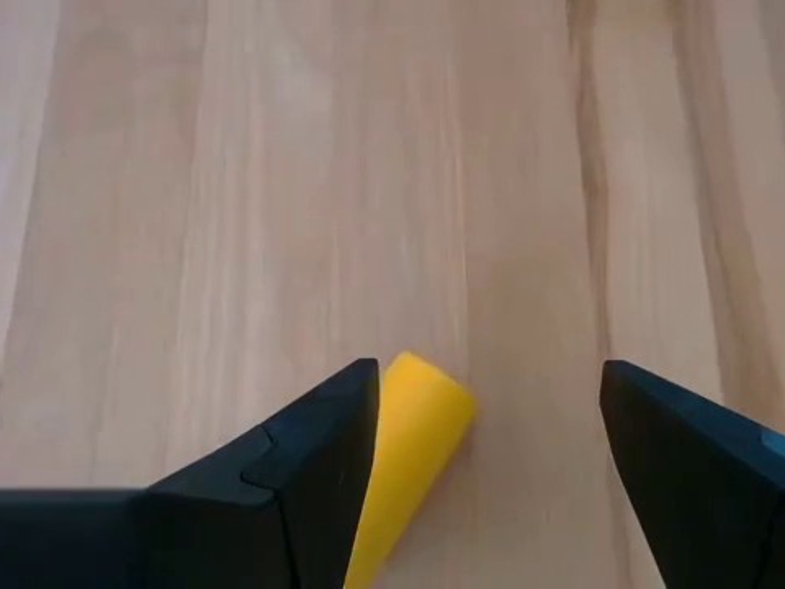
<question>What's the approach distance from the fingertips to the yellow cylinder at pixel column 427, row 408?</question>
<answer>2.9 centimetres</answer>
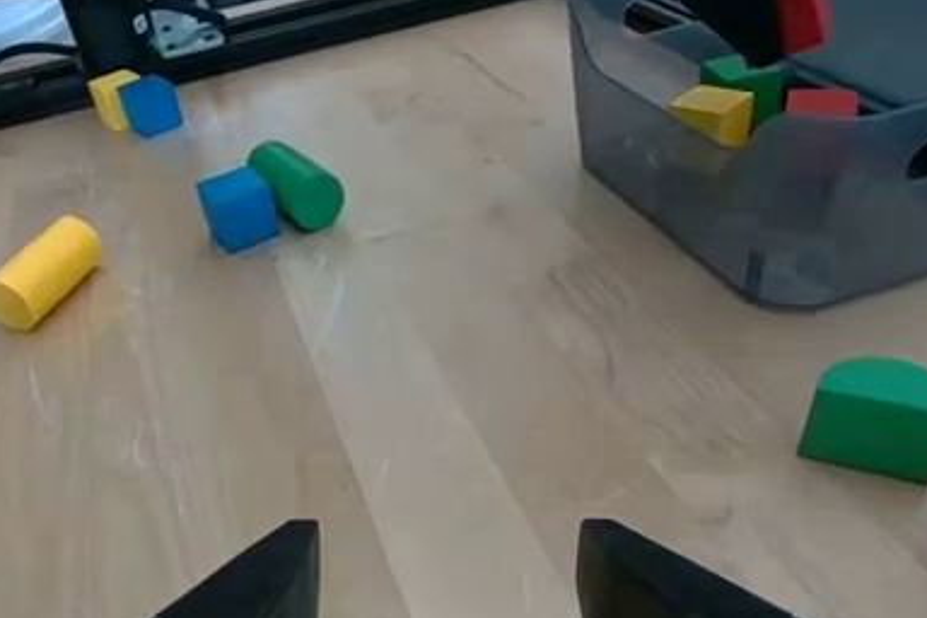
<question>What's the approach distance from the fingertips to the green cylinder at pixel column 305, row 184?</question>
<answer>31.5 centimetres</answer>
